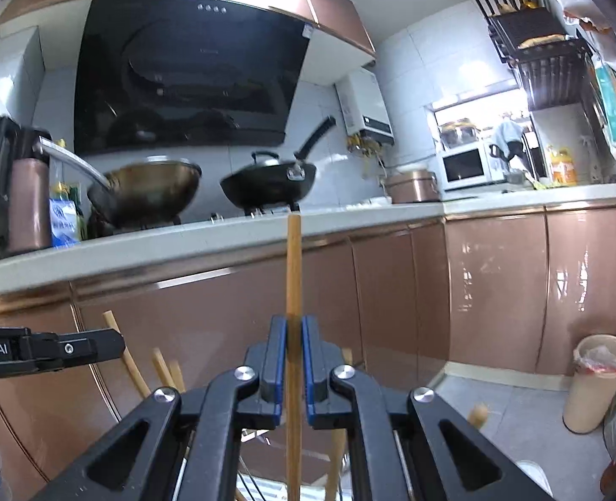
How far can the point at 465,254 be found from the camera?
904mm

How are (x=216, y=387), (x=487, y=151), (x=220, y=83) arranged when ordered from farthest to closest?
1. (x=487, y=151)
2. (x=220, y=83)
3. (x=216, y=387)

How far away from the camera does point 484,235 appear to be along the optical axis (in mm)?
827

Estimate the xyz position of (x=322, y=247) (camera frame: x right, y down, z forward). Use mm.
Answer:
(29, -7, 533)

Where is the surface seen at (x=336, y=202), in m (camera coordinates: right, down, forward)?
(0.153, -0.254, 1.358)

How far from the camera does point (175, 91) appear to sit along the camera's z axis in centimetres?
68.2

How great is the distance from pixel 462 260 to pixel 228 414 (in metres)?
1.075

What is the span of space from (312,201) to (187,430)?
1.233 m

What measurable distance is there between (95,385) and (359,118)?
1.566m

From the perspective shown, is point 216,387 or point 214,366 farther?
point 214,366

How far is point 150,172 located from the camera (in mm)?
468

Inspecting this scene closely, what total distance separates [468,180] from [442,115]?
494 mm

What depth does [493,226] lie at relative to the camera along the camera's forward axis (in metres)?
0.790

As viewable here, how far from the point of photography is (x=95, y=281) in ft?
0.900

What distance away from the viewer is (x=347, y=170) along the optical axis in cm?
142.8

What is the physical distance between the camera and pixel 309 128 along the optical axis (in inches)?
49.97

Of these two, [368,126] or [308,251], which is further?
[368,126]
